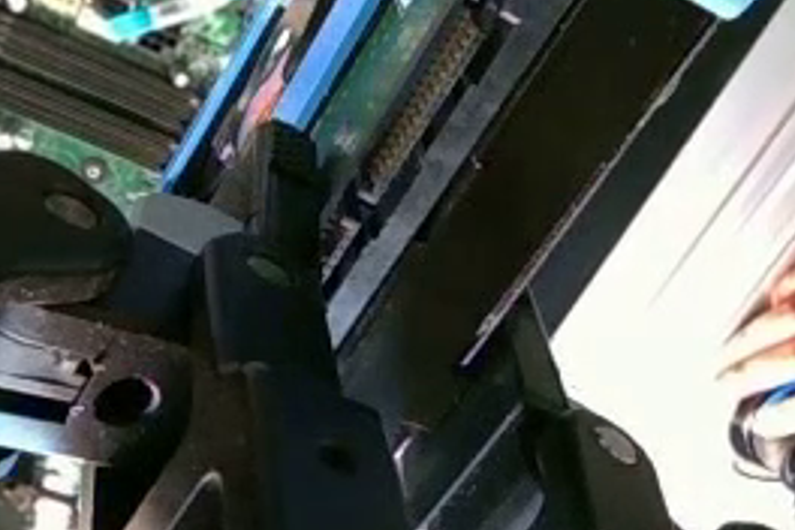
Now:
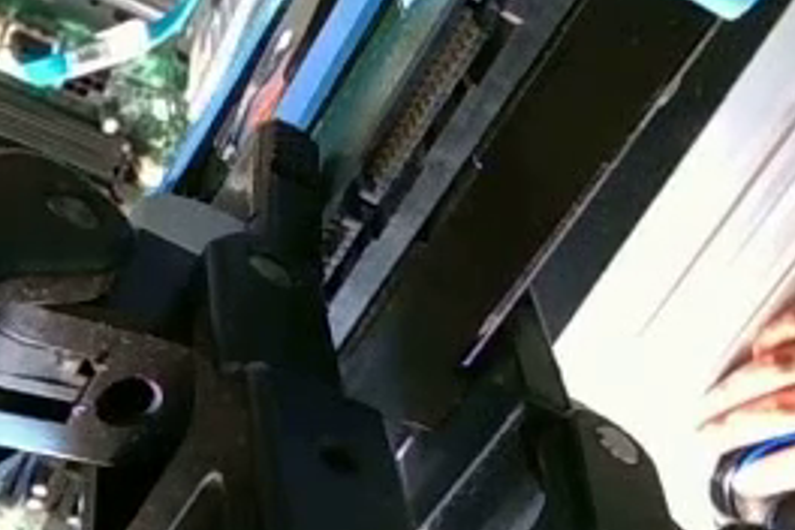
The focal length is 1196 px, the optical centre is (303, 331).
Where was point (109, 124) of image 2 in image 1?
[180, 79]
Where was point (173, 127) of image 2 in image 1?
hidden
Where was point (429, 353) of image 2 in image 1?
moved
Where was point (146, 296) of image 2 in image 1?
on the gripper
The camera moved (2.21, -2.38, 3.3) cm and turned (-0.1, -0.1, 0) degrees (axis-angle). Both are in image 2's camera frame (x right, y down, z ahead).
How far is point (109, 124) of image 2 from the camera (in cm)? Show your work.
In image 1: (180, 79)
Lens distortion: small
Corrected for the turn = (180, 79) rotated by (0.1, 0.1, 0) degrees = (182, 77)
Shift in x = 182 − 109 = 73 px
Pixels from centre = 182 − 303 = -121 px
Depth = (focal length × move right − pixels from centre × move ahead) / shift = (1196 × 2.21 − (-121) × 3.3) / 73 = (2643.16 − (-399.3)) / 73 = 3042.46 / 73 = 41.7 cm
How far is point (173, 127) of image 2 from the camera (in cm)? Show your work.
In image 1: hidden, so can't triangulate
Depth ≈ 43.1 cm
